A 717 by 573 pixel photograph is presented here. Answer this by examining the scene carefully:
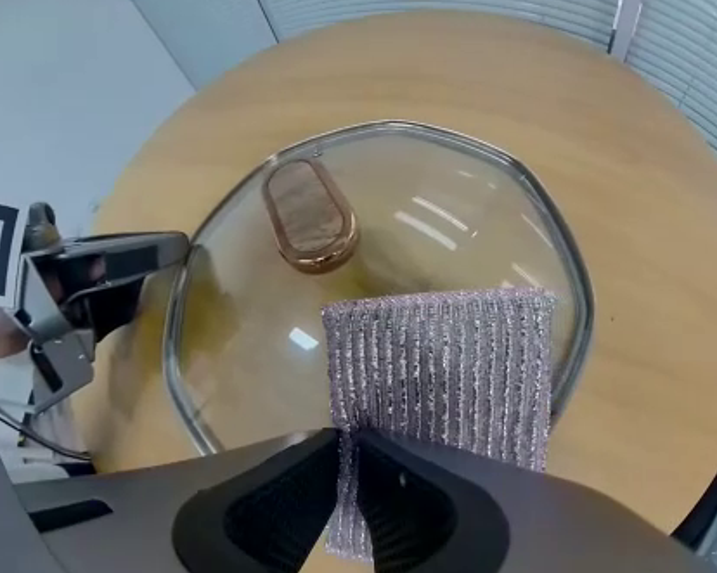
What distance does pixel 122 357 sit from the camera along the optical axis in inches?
7.64

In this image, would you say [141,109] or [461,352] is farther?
[141,109]

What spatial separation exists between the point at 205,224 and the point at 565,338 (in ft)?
0.963

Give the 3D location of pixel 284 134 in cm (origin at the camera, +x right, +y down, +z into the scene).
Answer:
(-8.4, -18.0, 27.9)

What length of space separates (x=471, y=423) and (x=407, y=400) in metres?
0.029

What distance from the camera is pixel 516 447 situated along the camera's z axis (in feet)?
0.302

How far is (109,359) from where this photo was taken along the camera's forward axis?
0.198m

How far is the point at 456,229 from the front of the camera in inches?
6.78

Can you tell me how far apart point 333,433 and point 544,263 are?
6.15 inches

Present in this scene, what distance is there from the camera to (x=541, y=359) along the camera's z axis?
3.81 inches

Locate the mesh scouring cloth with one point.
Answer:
[440, 374]

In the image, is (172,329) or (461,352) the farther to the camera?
(172,329)

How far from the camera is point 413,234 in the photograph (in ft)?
0.584

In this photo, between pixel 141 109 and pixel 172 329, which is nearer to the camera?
pixel 172 329

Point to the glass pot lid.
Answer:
(215, 355)

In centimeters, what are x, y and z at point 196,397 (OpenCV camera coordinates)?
(-11.8, 8.0, 16.0)

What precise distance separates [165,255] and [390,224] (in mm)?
180

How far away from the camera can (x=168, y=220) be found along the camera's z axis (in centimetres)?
26.4

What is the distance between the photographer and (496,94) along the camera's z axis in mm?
239
